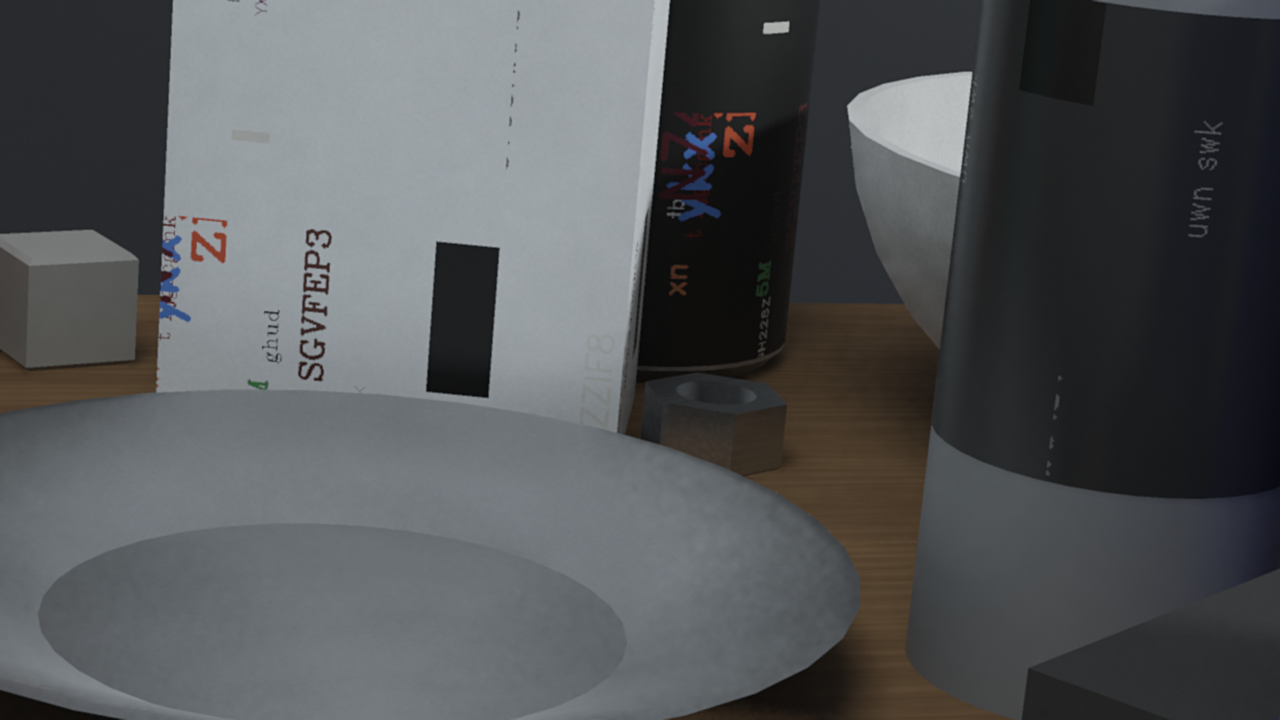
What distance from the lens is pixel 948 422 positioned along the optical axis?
0.461m

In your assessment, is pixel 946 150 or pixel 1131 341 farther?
pixel 946 150

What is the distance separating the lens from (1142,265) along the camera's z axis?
434 millimetres

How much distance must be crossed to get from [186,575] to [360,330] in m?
0.088

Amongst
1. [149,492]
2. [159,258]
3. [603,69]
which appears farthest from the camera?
[159,258]

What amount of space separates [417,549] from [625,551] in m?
0.037

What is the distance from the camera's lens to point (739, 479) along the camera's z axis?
508mm

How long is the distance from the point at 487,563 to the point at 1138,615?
0.114 metres

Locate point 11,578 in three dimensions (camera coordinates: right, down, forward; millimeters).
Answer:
(-101, 35, 461)

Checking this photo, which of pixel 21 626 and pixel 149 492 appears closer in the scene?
pixel 21 626

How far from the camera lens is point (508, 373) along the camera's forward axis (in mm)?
551

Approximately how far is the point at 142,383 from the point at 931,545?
0.200 metres

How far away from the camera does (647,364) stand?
2.051ft

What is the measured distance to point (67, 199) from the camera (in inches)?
36.68

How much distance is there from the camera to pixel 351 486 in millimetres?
516

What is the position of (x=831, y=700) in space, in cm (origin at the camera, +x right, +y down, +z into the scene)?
(3.1, 5.4, 45.8)

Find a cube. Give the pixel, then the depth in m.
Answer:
(67, 300), 0.597 m

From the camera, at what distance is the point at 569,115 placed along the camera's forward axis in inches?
21.17
